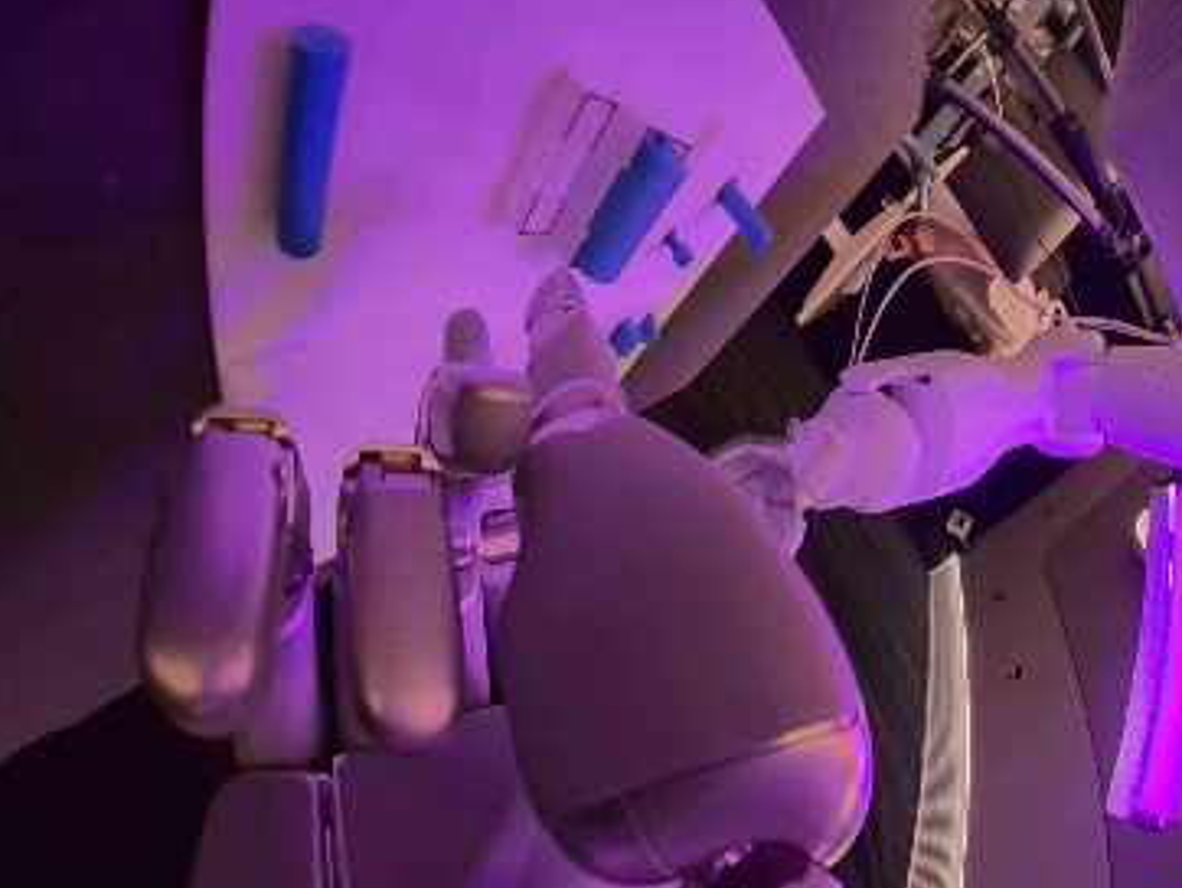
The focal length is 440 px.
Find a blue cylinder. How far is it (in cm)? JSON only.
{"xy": [321, 60], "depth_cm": 7.2}
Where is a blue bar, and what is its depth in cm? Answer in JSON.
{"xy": [733, 200], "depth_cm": 25.2}
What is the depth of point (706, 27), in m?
0.145
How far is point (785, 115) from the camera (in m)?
0.239
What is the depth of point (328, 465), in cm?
21.8
